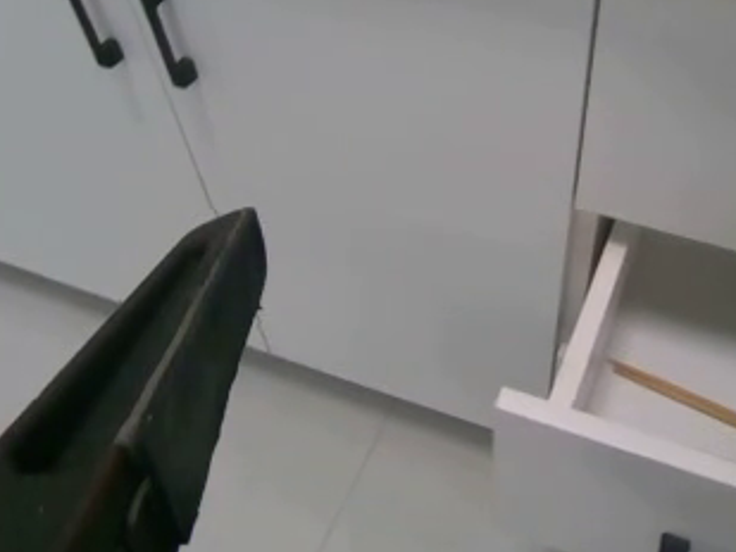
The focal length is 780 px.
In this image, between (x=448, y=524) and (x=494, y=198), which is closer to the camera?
(x=494, y=198)

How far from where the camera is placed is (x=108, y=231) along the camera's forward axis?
95.3 cm

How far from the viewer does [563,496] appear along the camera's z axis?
0.562 metres

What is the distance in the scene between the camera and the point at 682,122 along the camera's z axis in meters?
0.499

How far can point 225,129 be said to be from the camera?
71.6 cm

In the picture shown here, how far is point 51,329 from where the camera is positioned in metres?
1.201

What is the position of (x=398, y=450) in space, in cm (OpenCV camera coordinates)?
(4.2, 22.7, 103.4)

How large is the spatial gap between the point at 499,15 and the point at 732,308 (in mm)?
407

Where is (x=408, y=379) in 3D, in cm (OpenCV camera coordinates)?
(4.9, 12.1, 93.4)

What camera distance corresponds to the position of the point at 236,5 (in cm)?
59.6

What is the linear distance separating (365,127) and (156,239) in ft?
1.241

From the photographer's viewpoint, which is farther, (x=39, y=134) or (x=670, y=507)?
(x=39, y=134)

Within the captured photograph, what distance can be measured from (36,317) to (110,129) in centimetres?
51.9

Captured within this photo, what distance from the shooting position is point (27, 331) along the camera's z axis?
3.945ft

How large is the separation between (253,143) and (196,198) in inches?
5.30

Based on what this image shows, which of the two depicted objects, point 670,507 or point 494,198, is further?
point 494,198

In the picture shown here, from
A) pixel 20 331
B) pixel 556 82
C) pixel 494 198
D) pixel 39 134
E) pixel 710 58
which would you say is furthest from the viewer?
pixel 20 331

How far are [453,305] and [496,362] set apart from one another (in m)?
0.096

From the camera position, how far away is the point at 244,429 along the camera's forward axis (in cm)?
108.4

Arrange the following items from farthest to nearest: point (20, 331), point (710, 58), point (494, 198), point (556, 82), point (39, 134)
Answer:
point (20, 331), point (39, 134), point (494, 198), point (556, 82), point (710, 58)

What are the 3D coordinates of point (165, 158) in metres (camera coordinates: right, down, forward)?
(-0.190, -0.113, 0.789)

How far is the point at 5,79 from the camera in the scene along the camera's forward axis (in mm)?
802

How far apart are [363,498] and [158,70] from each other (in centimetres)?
57.6
